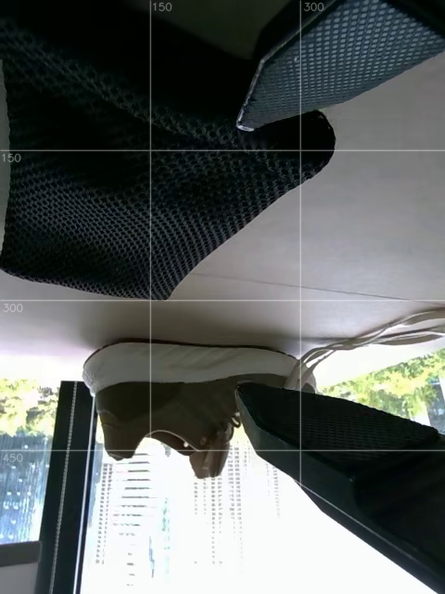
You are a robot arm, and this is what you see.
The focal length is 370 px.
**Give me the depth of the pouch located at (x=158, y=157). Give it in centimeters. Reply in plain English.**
The camera depth at the pouch located at (x=158, y=157) is 10.9 cm.

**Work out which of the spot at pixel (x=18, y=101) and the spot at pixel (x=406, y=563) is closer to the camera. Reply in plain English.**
From the camera's viewpoint, the closer of the spot at pixel (x=18, y=101) and the spot at pixel (x=406, y=563) is the spot at pixel (x=406, y=563).

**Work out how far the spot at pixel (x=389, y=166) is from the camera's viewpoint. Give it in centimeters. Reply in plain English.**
In camera coordinates, the spot at pixel (x=389, y=166) has a depth of 13.8 cm.

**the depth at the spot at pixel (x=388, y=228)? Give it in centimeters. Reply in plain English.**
Along the camera's viewing axis, the spot at pixel (x=388, y=228) is 18.1 cm out.

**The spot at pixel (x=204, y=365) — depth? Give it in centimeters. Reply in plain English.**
The spot at pixel (x=204, y=365) lies at roughly 35.1 cm from the camera.

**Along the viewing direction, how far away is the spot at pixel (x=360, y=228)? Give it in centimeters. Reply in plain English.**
From the lens, the spot at pixel (x=360, y=228) is about 18.0 cm away.

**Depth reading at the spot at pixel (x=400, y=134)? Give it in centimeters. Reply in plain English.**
The estimated depth of the spot at pixel (x=400, y=134) from the camera is 12.1 cm.

